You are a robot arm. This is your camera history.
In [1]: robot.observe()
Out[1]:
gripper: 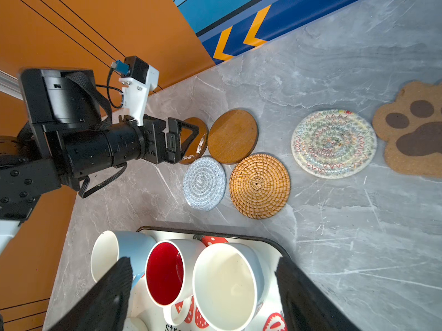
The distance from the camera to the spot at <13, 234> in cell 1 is 17.2 cm.
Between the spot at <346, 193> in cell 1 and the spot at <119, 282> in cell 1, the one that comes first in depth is the spot at <119, 282> in cell 1.
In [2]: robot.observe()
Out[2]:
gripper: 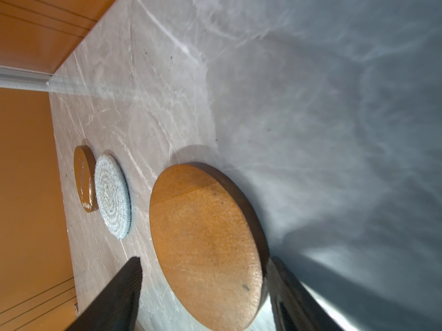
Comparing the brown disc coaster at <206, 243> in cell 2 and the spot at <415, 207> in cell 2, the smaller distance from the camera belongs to the spot at <415, 207> in cell 2.
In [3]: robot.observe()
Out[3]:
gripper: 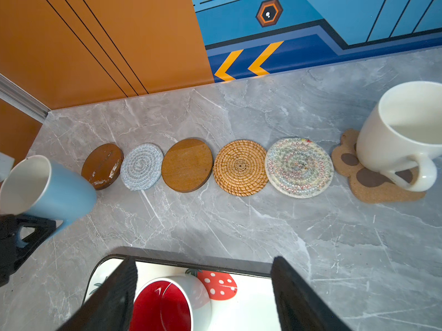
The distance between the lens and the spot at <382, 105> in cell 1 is 28.3 cm.
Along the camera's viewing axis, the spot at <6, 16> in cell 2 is 23.4 cm out.
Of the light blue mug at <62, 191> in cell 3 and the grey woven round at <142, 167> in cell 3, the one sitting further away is the grey woven round.
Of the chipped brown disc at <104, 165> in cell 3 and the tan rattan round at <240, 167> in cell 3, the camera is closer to the tan rattan round.
